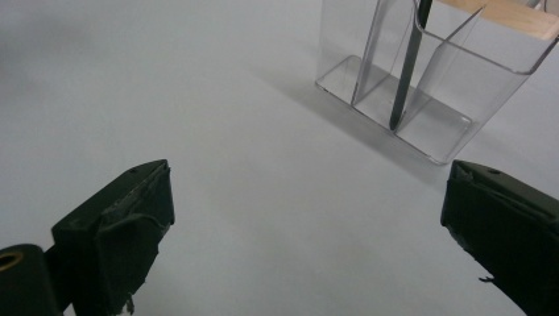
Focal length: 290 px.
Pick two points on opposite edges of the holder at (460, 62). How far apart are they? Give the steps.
Physical size ≈ 14.2 cm
Edge pixels: (317, 81), (522, 81)
Size in the image = 522 − 317 = 205 px
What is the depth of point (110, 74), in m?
0.27
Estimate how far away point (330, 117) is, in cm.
23.5
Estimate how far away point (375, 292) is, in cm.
16.4
